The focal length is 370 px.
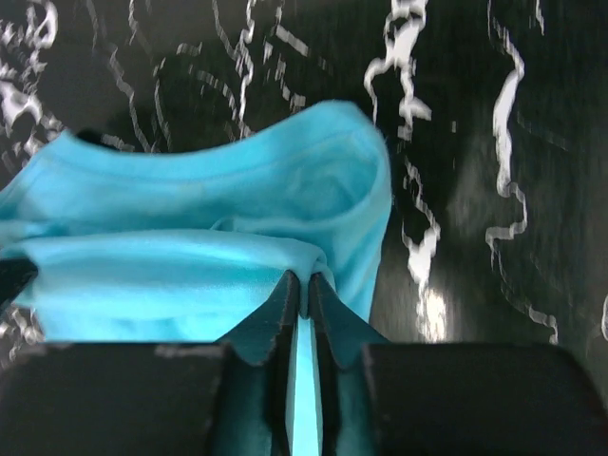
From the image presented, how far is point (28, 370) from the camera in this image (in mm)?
33

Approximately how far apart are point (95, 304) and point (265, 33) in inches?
6.53

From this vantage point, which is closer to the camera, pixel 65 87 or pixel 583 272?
pixel 583 272

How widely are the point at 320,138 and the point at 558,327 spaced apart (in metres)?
0.14

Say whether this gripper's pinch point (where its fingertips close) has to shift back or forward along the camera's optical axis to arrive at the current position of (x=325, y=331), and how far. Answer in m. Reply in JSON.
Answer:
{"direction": "back", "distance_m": 0.067}

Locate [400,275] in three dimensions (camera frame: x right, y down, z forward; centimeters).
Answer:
(4.6, 2.1, 18.6)

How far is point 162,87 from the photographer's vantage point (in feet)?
0.62

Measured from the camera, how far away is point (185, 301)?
0.606ft

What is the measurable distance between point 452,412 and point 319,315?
0.228ft

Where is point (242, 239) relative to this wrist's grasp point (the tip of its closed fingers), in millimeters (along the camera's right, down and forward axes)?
(-26, -16, 9)

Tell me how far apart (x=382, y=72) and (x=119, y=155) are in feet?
0.47

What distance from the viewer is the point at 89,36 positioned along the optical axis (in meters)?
0.19

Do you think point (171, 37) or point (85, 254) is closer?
point (171, 37)

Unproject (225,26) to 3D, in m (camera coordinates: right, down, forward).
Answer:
(-0.038, -0.096, 0.171)

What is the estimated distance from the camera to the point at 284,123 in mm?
173

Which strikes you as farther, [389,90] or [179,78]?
[179,78]

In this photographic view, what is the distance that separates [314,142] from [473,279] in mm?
100

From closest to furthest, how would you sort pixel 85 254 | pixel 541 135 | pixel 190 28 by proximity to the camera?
pixel 541 135 < pixel 190 28 < pixel 85 254

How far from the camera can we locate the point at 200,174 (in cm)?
19.0

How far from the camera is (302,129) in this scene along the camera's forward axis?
0.17 metres

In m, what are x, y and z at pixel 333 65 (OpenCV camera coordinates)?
(0.012, -0.074, 0.164)

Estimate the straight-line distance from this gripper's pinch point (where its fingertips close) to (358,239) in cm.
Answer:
3.3

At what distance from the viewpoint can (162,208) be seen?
7.80 inches

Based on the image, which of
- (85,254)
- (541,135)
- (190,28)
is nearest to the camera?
(541,135)

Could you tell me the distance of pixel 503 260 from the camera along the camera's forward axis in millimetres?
171

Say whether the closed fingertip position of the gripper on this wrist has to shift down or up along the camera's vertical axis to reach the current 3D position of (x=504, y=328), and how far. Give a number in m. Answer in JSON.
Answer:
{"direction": "down", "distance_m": 0.028}
